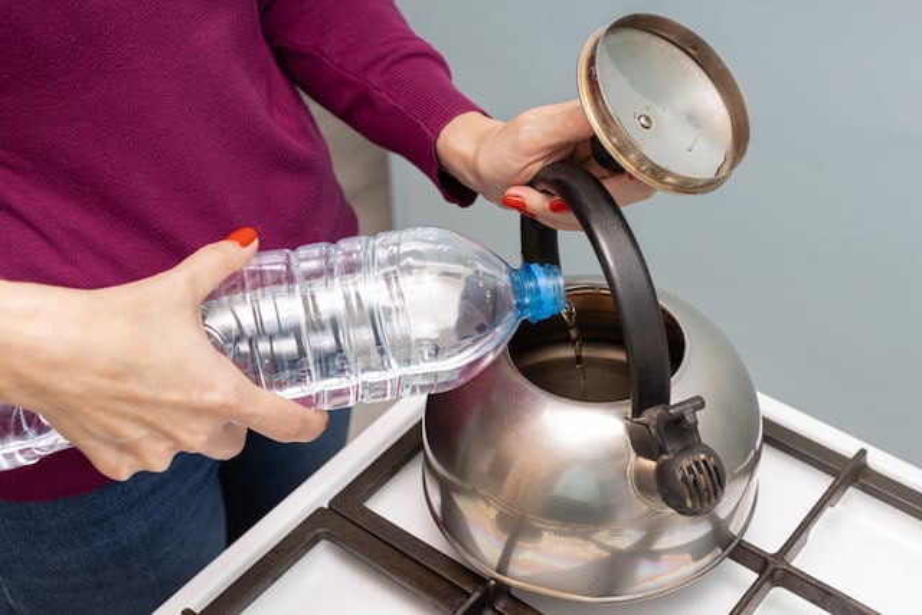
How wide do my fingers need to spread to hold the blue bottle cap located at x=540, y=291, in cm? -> 3.0 centimeters
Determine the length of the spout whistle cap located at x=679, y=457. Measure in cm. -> 5.8 centimeters
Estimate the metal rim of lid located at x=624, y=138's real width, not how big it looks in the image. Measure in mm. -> 105 millimeters
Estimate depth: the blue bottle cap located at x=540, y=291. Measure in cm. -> 85.3 centimeters
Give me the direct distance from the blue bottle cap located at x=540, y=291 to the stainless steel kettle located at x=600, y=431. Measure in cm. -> 8.3 centimeters
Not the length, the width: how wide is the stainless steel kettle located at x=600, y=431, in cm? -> 21.2 centimeters
